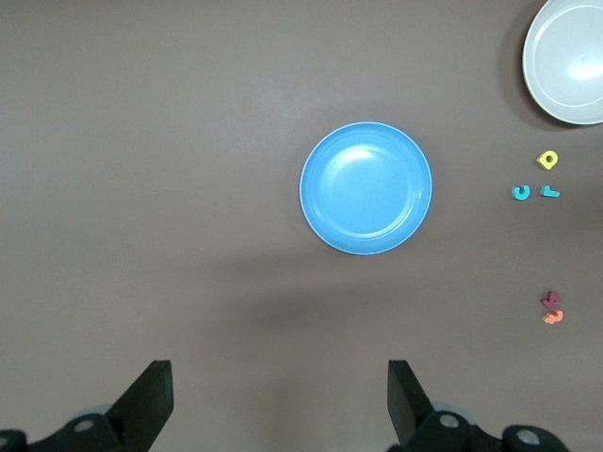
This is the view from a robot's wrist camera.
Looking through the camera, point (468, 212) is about 57.4 cm away.
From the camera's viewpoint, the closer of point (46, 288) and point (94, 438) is point (94, 438).
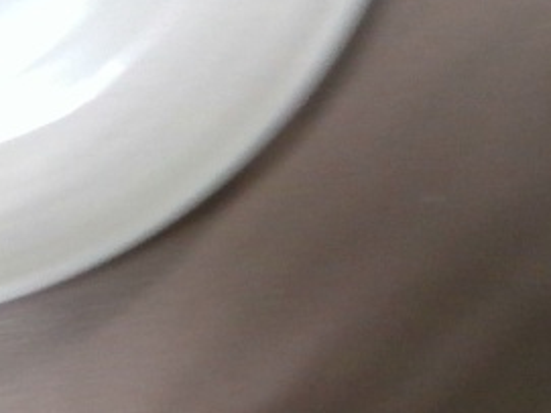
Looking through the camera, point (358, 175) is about 16.2 cm away.
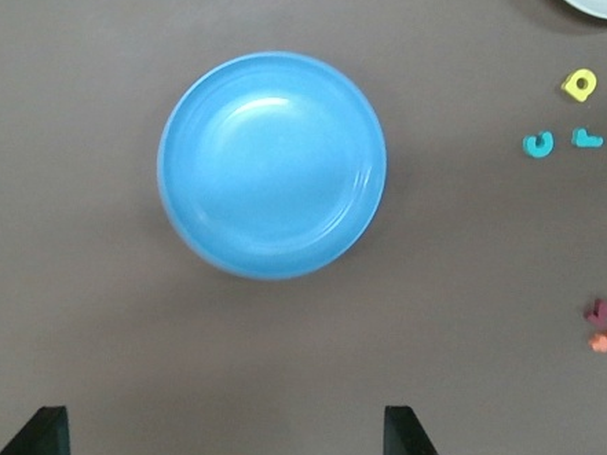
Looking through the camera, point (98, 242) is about 48.2 cm away.
